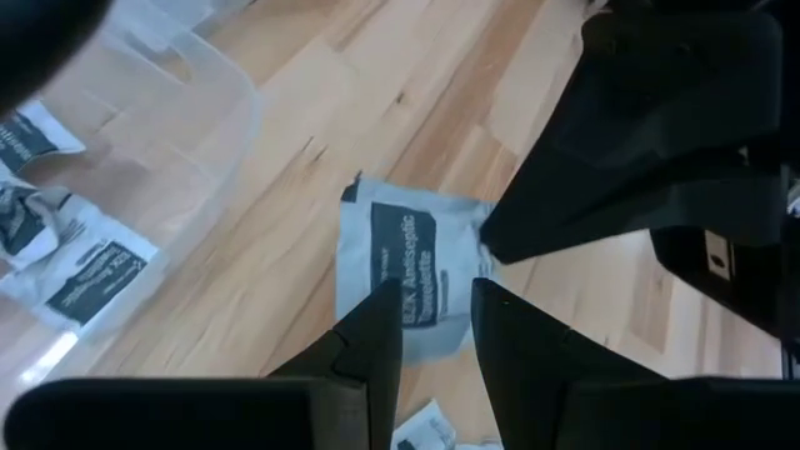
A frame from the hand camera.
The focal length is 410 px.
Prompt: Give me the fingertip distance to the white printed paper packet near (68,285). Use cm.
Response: From the fingertips, the distance to the white printed paper packet near (68,285) comes to 16.5 cm.

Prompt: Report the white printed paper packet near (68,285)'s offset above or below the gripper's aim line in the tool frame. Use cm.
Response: The TCP, moving up or down in the gripper's frame to center on the white printed paper packet near (68,285), needs to go 2.6 cm down.

